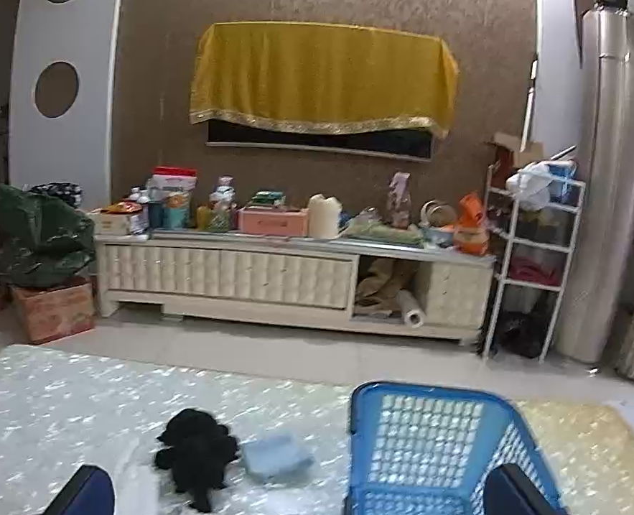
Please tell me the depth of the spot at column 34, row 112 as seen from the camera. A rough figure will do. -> About 193 cm.
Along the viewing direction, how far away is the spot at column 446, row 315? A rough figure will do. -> About 180 cm.
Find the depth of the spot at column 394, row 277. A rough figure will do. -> About 202 cm.
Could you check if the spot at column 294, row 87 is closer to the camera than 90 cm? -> No.
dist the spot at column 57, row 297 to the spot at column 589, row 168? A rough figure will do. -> About 231 cm.
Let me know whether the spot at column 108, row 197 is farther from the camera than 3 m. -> No.
